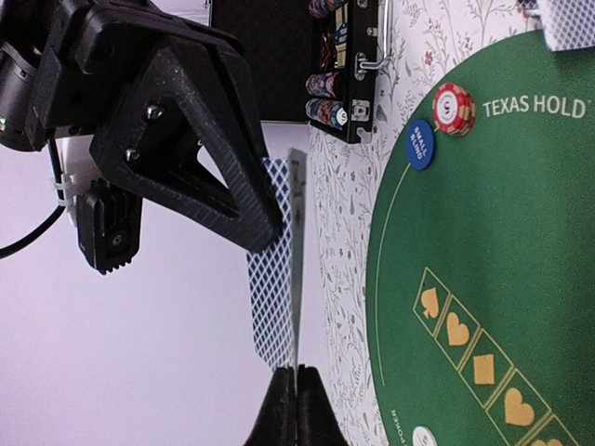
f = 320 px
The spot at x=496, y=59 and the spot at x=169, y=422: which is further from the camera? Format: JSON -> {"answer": "spot at x=169, y=422"}
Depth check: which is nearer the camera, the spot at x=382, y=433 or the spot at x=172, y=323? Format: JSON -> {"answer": "spot at x=382, y=433"}
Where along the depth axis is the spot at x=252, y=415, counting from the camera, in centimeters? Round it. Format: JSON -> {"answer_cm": 60}
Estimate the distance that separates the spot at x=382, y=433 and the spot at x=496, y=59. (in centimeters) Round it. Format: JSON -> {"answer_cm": 46}
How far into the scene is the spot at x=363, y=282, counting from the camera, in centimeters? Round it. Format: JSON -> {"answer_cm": 45}
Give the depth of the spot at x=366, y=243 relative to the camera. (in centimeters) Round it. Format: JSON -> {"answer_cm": 43}
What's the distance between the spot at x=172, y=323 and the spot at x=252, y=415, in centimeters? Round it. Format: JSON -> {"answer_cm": 27}
